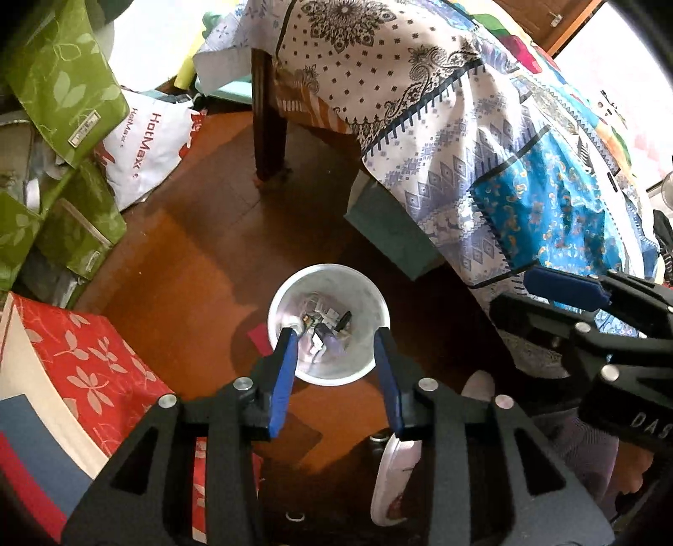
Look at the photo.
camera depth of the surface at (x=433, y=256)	559 millimeters
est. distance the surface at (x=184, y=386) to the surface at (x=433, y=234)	565 millimeters
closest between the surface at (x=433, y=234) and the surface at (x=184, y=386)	the surface at (x=433, y=234)
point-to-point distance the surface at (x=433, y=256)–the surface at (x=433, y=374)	296 millimeters
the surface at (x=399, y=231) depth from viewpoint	564 millimeters
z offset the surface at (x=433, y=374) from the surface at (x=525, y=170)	371 millimeters
